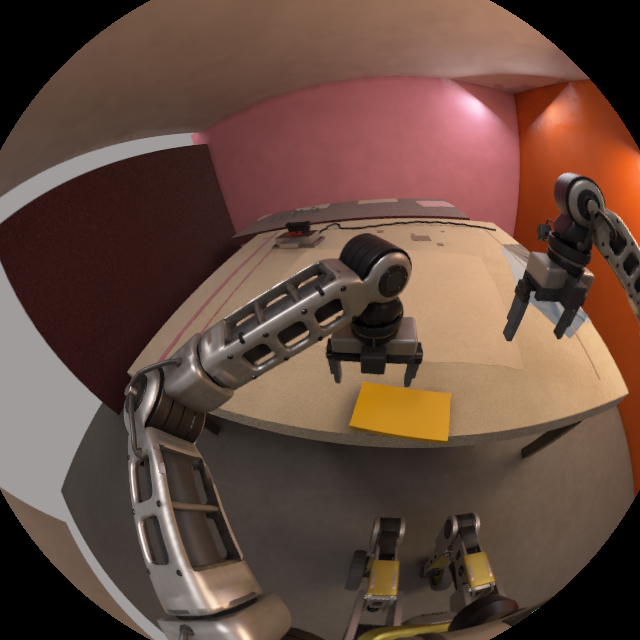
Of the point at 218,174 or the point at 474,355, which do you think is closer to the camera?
the point at 474,355

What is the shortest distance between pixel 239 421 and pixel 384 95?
3236 millimetres

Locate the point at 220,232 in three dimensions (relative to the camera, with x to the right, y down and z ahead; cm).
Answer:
(-150.4, -132.3, 288.5)

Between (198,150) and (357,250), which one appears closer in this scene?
(357,250)

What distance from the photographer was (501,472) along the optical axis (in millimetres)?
646

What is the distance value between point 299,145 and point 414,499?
348.9 cm

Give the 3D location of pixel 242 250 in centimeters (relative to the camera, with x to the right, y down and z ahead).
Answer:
(-61.4, -55.0, 159.6)

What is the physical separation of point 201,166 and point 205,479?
138.92 inches

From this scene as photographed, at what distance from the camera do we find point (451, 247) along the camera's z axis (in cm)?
101.4

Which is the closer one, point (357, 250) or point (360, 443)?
point (357, 250)

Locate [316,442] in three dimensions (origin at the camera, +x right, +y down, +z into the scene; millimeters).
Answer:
(-19, 674, 1071)

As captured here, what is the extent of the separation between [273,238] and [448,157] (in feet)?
7.808

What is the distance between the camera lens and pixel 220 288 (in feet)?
3.714

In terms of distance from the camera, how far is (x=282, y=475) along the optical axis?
945 millimetres

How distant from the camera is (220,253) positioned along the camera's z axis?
2.934 m

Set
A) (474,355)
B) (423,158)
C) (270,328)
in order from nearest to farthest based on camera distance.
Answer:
(270,328) < (474,355) < (423,158)

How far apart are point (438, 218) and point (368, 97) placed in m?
1.813

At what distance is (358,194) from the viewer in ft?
8.180

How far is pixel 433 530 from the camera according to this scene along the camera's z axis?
564 mm

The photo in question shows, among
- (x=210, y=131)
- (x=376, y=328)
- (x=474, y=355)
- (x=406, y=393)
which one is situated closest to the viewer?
(x=376, y=328)

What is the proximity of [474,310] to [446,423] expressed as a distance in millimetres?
451

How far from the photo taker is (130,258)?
1.553 meters

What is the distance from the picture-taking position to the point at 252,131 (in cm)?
207.8
